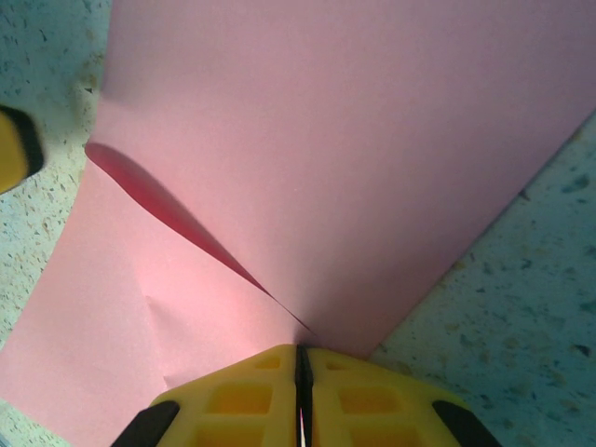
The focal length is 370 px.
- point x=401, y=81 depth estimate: 0.061m
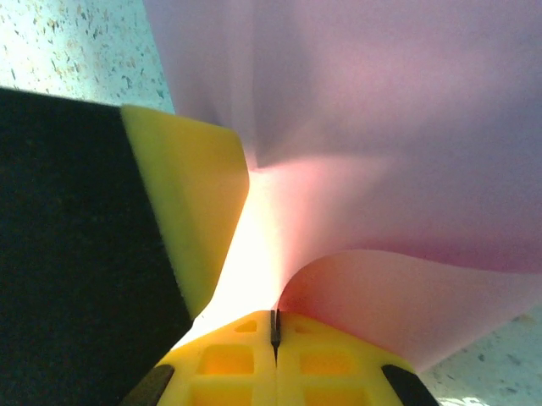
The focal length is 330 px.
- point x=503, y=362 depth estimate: 0.063m
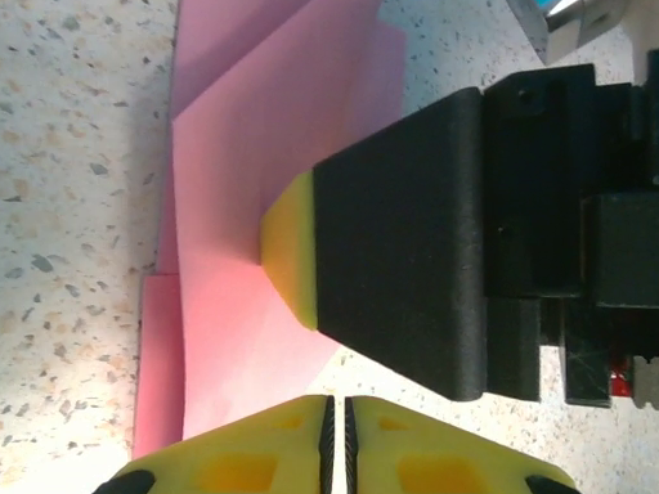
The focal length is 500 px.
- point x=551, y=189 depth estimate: 0.092m
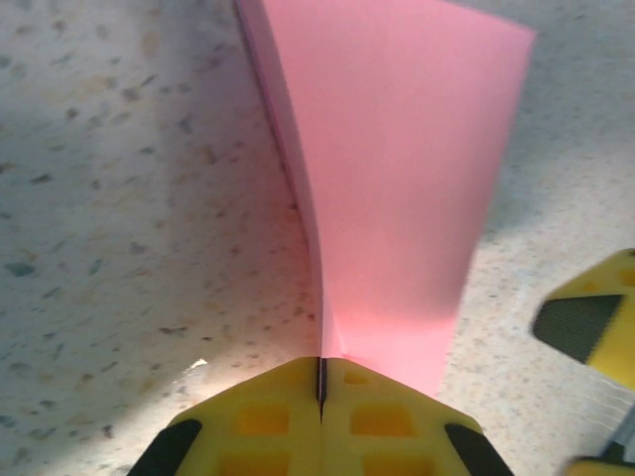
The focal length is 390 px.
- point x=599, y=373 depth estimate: 0.326m
